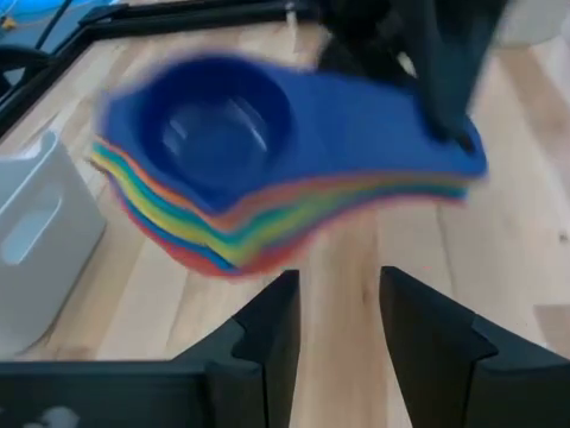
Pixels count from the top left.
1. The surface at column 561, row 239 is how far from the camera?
Close to 243 millimeters.
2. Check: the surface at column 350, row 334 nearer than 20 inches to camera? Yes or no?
Yes.
